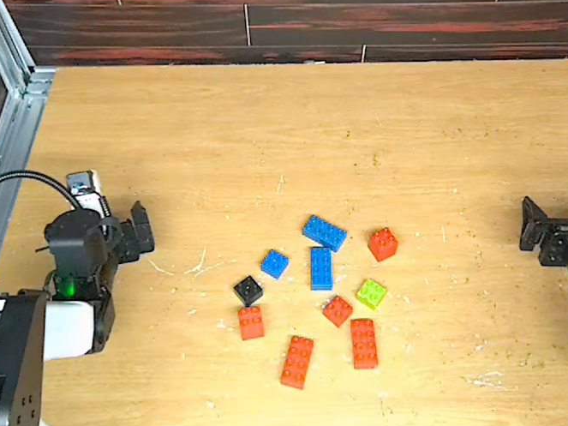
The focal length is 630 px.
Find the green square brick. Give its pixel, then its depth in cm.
(370, 292), 92.6 cm
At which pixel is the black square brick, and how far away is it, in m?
(248, 289), 0.924 m
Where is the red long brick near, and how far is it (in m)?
(293, 373), 0.853 m
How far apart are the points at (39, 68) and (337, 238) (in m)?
0.71
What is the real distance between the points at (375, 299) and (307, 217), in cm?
17.2
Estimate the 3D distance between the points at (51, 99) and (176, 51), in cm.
25.6
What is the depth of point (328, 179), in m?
1.08
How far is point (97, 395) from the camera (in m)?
0.85
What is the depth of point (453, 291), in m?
0.94
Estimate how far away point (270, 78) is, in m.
1.23
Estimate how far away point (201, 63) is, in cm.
125.1
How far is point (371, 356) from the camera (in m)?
0.87
